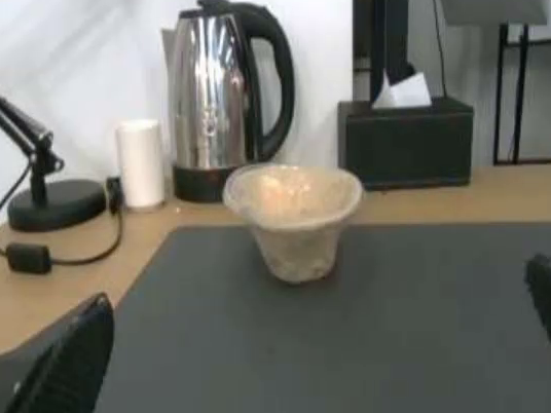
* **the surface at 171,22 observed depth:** 35 inches
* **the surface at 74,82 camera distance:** 36 inches
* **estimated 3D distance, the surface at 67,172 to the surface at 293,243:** 25 inches
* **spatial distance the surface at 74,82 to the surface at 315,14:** 17 inches
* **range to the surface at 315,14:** 34 inches
